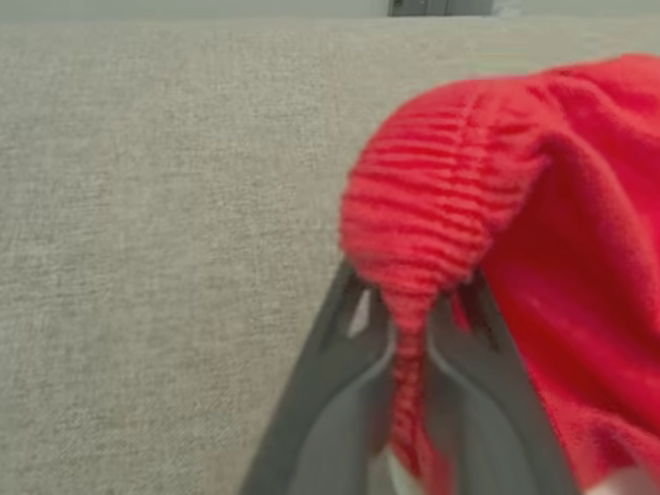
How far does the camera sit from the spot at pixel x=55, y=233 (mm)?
It's roughly 190 mm from the lens.
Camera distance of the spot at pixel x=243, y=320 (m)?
I'd estimate 0.177 m.
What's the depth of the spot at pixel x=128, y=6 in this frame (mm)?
Its depth is about 470 mm.
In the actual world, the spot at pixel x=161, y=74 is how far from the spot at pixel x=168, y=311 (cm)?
Approximately 10.2 cm.
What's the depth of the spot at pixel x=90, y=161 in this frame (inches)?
8.3 in or so.
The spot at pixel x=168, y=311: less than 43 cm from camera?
yes
